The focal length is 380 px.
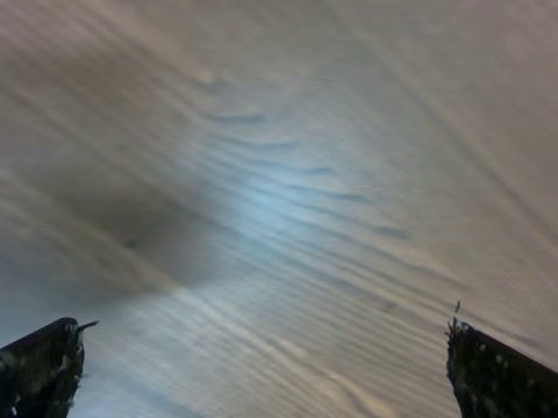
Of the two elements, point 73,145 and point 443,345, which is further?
point 443,345

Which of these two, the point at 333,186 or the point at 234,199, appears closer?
the point at 234,199

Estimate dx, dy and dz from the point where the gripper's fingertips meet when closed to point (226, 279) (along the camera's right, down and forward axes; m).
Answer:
(-0.033, 0.014, 0.162)

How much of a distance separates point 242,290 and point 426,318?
0.158 metres

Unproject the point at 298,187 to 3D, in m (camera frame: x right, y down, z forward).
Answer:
(0.013, -0.015, 0.268)

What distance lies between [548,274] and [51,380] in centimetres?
40.4

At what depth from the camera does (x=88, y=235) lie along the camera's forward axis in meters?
0.229

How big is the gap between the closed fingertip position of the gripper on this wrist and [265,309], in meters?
0.177

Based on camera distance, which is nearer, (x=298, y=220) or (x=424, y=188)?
(x=298, y=220)

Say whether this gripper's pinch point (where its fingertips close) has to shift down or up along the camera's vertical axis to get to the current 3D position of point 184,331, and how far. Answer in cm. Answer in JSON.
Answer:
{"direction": "down", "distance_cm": 4.8}

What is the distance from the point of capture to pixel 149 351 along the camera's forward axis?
0.246 m

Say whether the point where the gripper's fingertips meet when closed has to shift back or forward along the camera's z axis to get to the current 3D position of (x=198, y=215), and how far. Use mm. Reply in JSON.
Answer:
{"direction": "forward", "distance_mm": 153}

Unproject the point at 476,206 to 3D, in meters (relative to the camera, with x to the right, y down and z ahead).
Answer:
(0.165, -0.002, 0.318)

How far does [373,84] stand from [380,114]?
23 mm

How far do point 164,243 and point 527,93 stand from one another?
0.323 meters

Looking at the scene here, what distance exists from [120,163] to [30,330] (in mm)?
115

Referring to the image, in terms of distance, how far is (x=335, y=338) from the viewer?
0.287m

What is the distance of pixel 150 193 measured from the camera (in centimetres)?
23.8

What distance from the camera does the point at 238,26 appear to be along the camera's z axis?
24.6 cm

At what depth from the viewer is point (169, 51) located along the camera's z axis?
0.234m

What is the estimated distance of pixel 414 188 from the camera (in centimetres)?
29.8

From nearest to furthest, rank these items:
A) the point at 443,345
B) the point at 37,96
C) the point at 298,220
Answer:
the point at 37,96, the point at 298,220, the point at 443,345

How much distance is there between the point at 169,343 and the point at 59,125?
0.153 meters

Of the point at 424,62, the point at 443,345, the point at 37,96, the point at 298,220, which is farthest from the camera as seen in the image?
the point at 443,345

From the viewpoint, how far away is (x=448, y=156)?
0.305 metres

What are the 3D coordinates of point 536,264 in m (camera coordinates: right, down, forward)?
(0.235, 0.050, 0.345)

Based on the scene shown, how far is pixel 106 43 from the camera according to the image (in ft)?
0.732
